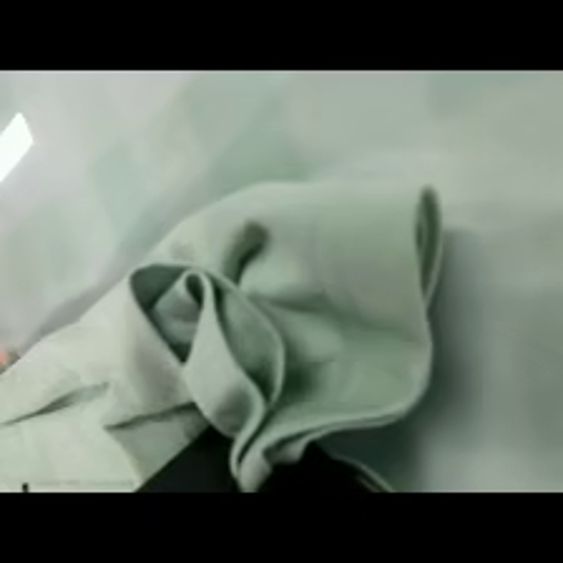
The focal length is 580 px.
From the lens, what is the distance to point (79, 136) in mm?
249

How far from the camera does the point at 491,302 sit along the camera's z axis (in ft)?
0.458

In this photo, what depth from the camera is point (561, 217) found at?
0.119 m

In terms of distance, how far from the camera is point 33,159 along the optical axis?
28.9 centimetres

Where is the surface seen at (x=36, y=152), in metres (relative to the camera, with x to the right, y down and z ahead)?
(-0.102, -0.079, 0.284)

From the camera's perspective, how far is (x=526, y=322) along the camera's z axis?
0.438ft

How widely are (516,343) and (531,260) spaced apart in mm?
21

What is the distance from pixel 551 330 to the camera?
0.421 feet

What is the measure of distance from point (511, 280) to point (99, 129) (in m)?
0.172

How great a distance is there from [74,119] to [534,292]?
19.7 cm

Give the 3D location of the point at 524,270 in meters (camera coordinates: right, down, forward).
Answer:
(0.063, -0.010, 0.131)

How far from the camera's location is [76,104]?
24.2 centimetres

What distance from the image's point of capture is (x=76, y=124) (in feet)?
0.812

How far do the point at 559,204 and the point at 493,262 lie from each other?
0.83 inches

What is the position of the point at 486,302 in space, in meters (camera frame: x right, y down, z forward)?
(0.059, -0.002, 0.141)

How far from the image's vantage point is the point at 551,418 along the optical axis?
135mm
